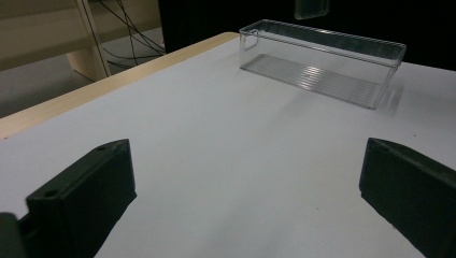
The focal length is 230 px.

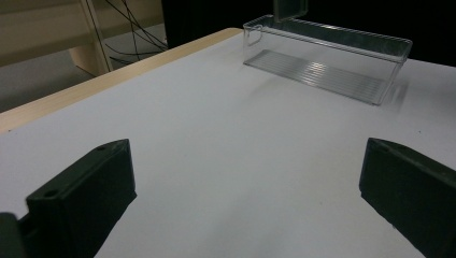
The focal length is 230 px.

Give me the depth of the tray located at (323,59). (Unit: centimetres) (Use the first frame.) Roughly 37.7cm.
